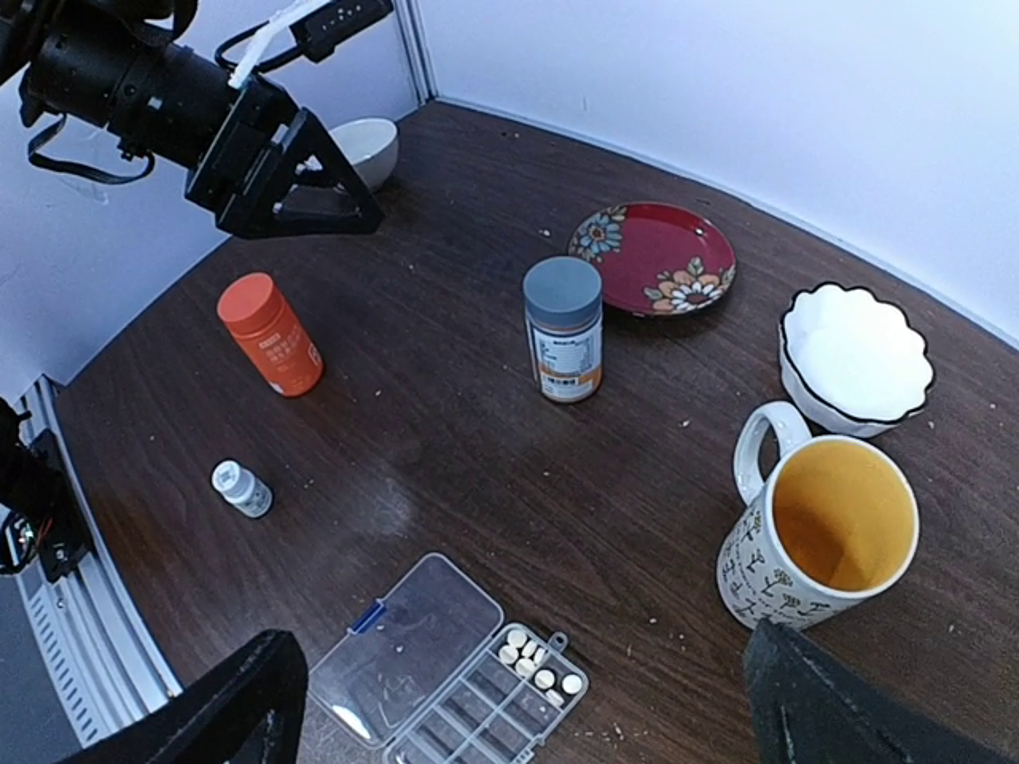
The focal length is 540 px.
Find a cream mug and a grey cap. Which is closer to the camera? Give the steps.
Cream mug: pixel (825, 534), depth ≈ 29.3 cm
Grey cap: pixel (561, 285), depth ≈ 34.6 cm
Comparison: 29.3 < 34.6
Closer to the camera: cream mug
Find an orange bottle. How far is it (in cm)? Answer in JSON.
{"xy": [252, 309], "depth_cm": 37.3}
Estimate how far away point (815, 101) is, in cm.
43.0
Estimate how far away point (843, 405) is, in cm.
37.4
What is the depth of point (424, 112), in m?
0.747
